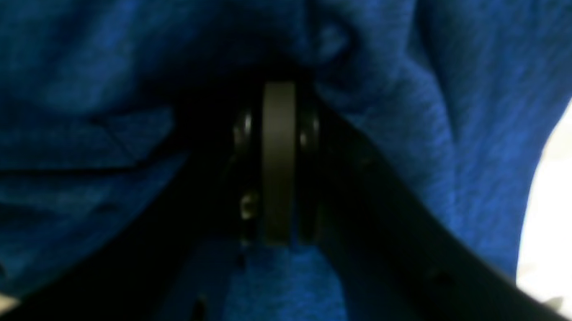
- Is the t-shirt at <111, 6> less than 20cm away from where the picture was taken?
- yes
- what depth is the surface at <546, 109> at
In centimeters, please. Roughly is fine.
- about 11cm
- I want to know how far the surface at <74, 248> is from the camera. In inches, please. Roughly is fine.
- about 5in
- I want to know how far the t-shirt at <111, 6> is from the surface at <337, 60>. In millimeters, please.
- about 56mm
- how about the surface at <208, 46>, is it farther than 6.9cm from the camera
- yes
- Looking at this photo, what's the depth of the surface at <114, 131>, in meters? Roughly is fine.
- about 0.10m
